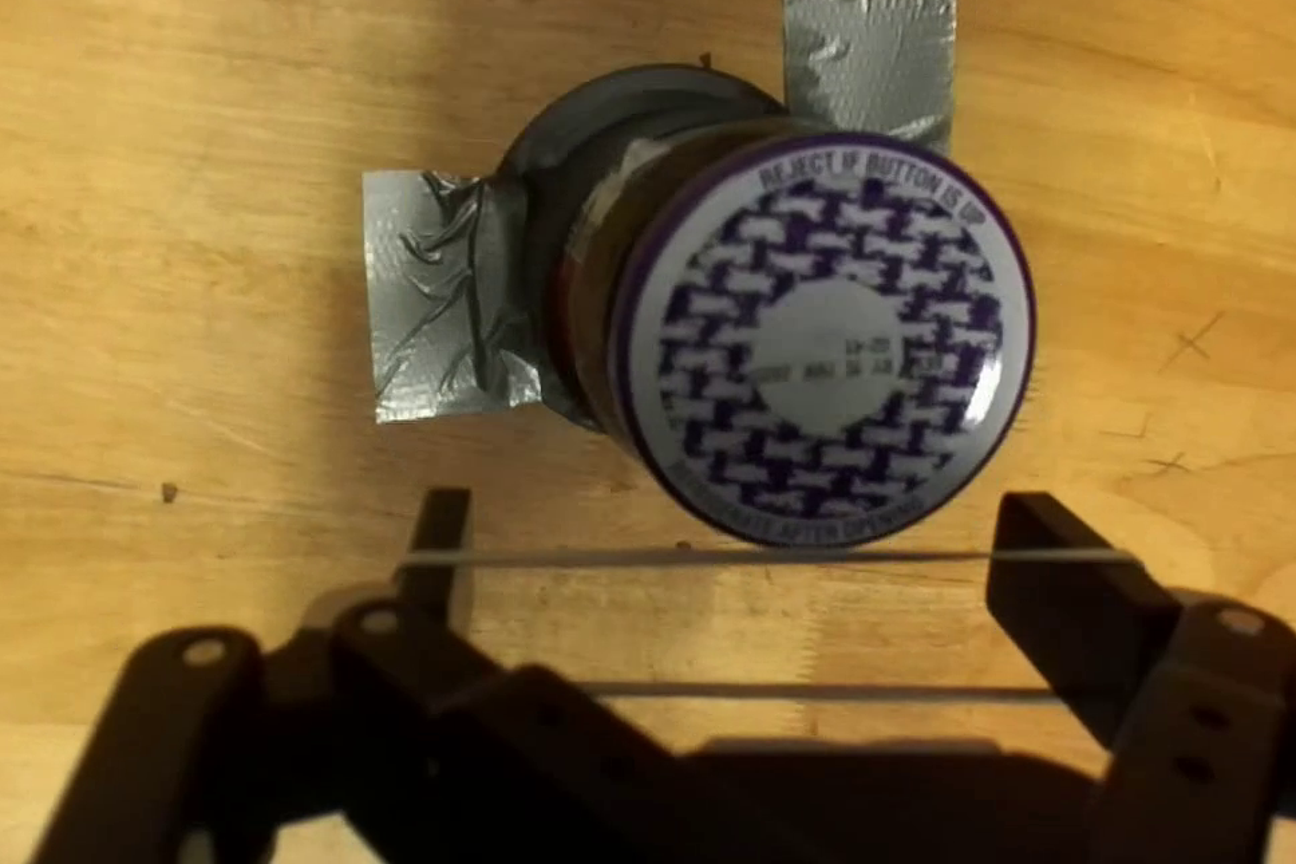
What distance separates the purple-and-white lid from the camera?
148 mm
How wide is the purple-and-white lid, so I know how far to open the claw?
65 mm
